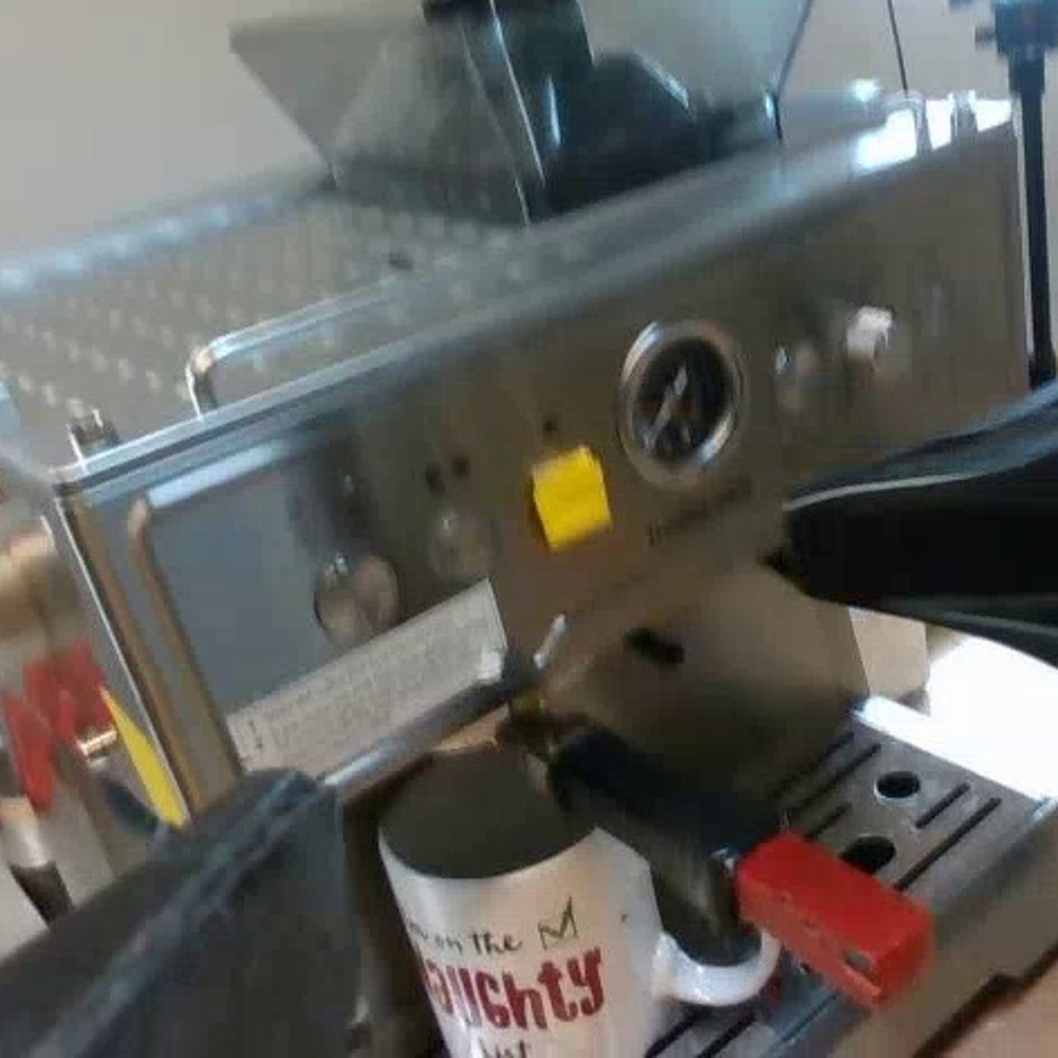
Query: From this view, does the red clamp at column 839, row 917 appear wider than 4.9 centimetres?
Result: no
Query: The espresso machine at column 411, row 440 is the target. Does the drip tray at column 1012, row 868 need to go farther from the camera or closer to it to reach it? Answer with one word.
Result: closer
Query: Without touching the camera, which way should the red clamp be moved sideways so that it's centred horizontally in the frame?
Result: left
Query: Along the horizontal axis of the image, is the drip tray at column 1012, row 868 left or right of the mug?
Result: right
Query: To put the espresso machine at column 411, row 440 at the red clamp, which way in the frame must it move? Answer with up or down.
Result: down
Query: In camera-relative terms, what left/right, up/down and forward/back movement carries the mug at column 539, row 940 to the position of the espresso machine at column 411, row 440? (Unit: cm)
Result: 1.5 centimetres left, 14.3 centimetres up, 10.6 centimetres back
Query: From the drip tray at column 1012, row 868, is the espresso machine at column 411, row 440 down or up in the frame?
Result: up
